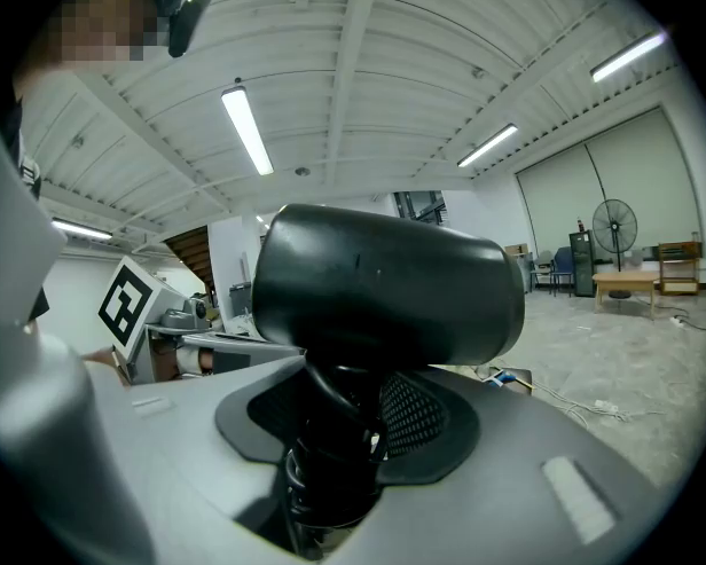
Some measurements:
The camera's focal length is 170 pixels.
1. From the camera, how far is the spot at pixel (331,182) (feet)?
9.1 ft.
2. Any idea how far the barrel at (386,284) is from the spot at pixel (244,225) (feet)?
11.2 ft.
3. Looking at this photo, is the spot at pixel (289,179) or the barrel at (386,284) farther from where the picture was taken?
The spot at pixel (289,179).
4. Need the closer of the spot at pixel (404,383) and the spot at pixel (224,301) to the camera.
The spot at pixel (404,383).
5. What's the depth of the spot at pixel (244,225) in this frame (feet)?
8.8 ft.
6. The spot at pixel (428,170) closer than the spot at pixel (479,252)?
No.
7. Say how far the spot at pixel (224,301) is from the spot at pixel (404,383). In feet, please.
12.4 ft.
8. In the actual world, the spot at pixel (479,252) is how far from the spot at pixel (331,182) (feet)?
10.7 ft.
